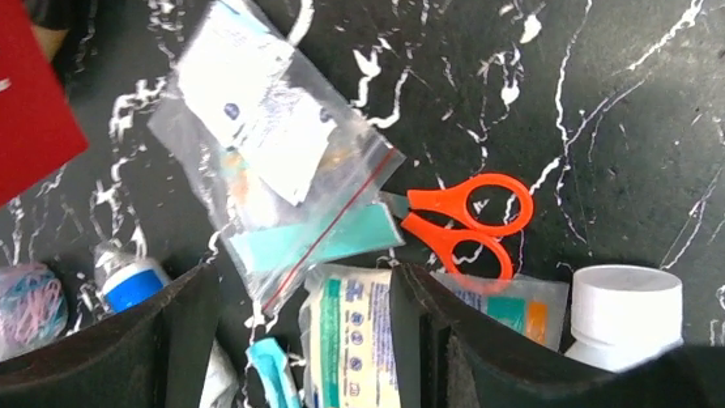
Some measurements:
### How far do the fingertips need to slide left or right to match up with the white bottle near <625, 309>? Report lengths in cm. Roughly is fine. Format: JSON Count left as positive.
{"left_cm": -9}

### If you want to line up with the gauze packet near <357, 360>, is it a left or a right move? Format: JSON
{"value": "right"}

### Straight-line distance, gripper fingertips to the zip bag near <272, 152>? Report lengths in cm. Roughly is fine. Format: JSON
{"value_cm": 7}

